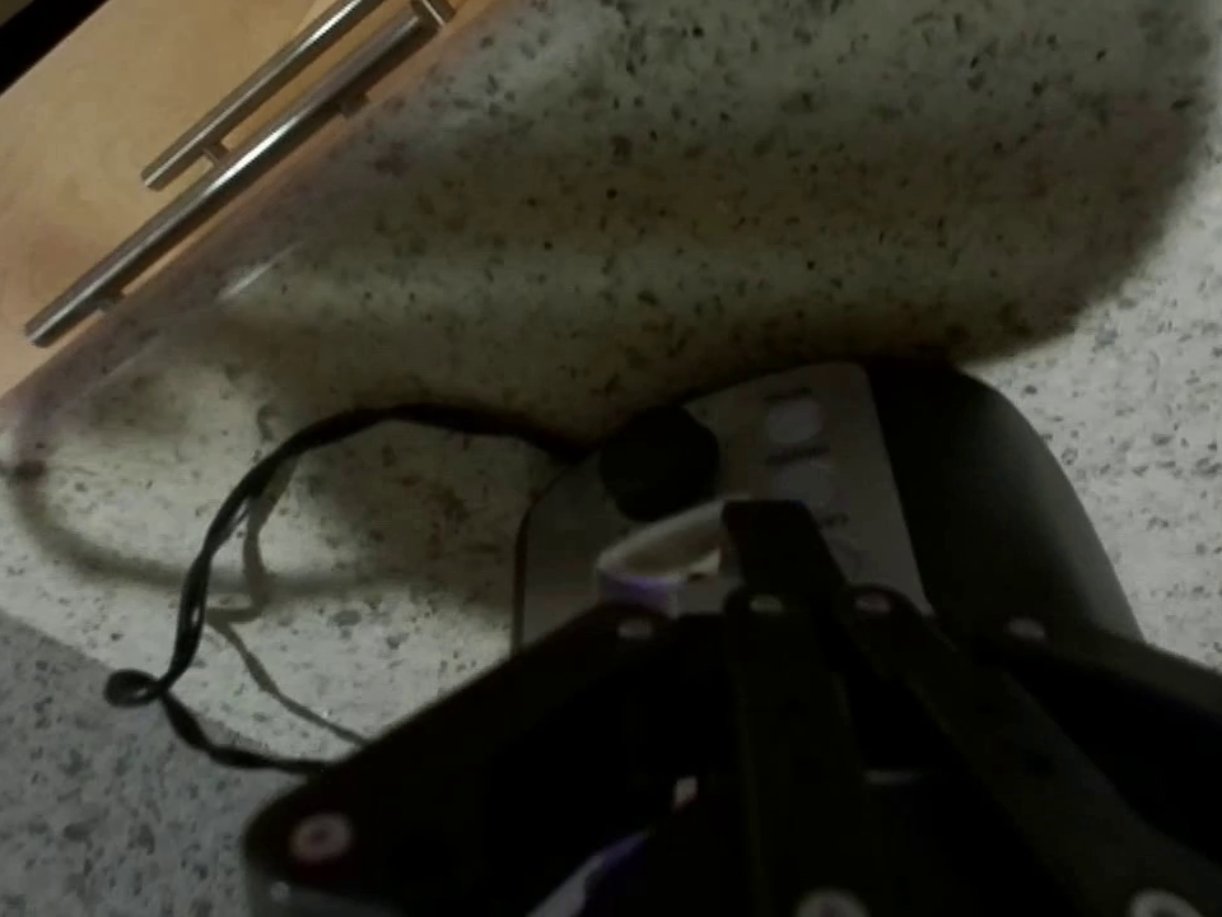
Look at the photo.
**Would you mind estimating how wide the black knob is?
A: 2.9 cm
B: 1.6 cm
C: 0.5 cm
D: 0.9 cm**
A: 2.9 cm

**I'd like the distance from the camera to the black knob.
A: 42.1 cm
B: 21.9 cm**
B: 21.9 cm

